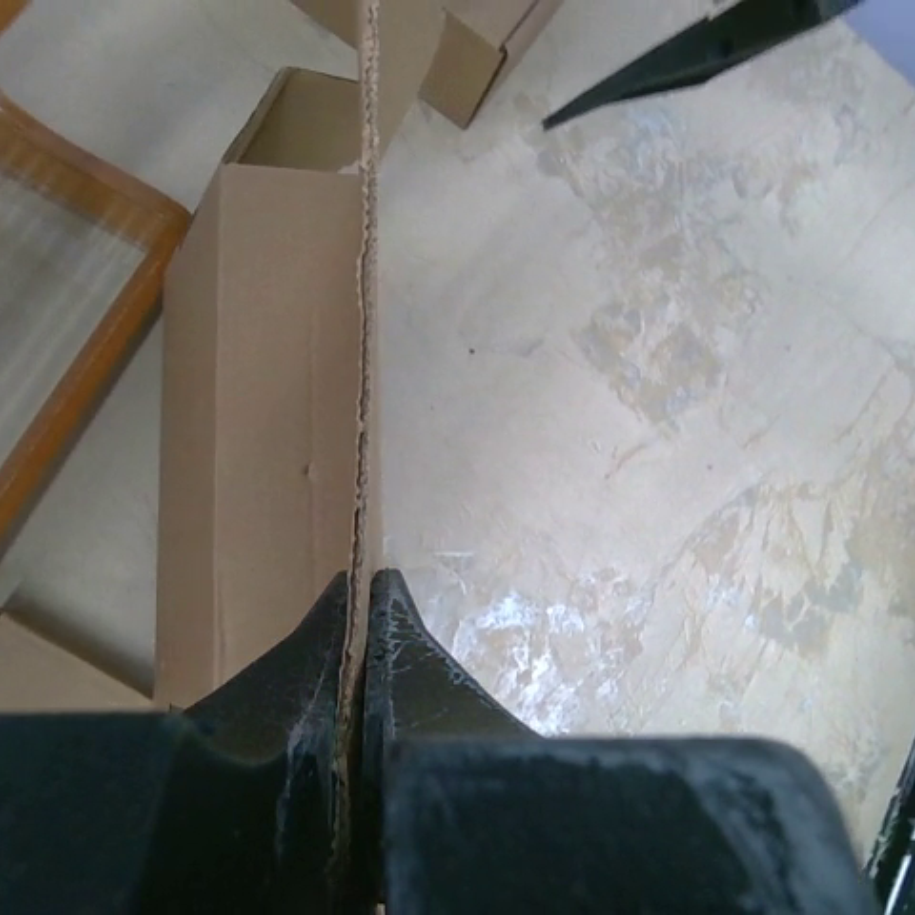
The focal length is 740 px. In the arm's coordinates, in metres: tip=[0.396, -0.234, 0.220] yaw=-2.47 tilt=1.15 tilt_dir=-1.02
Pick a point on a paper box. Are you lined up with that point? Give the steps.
Paper box: at (487, 37)
Spot straight below the gripper: (269, 648)
Gap right in the image ≈ 0.086 m
Gap up in the image ≈ 0.298 m
Image right, in the arm's axes = (cos(yaw), sin(yaw)) = (cos(-2.47), sin(-2.47)) = (-0.783, -0.622)
Image up, in the arm's axes = (-sin(yaw), cos(yaw)) = (0.622, -0.783)
Move = gap right × image right + gap up × image up = 0.086 × (-0.783, -0.622) + 0.298 × (0.622, -0.783) = (0.118, -0.287) m
New position = tip + move = (0.396, -0.234) + (0.118, -0.287) = (0.514, -0.521) m
Length of the move = √(0.118² + (-0.287)²) = 0.310 m
Lined up (within 0.02 m)? 0.310 ≥ 0.02, so no
